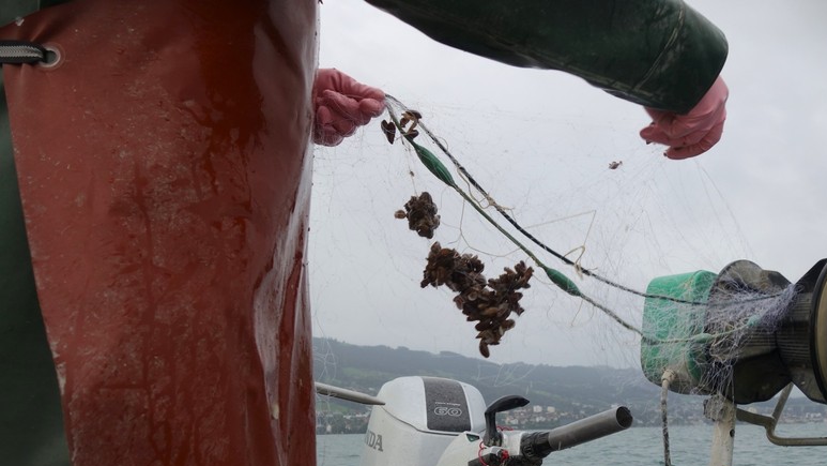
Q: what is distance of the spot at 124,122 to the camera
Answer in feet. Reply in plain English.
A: The range from the camera to the spot at 124,122 is 4.1 ft.
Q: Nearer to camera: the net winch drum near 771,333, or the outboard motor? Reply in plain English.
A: For the net winch drum near 771,333 versus the outboard motor, closer to the camera is the net winch drum.
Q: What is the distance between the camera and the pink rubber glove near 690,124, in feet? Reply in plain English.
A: The distance between the lens and the pink rubber glove near 690,124 is 4.9 ft.
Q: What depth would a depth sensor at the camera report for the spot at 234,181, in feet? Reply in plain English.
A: Relative to the camera, the spot at 234,181 sits at a depth of 4.2 ft.
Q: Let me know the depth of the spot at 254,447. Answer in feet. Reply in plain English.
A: The spot at 254,447 sits 4.2 ft from the camera.
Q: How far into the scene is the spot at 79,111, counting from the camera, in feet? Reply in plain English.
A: The range from the camera to the spot at 79,111 is 4.1 ft.
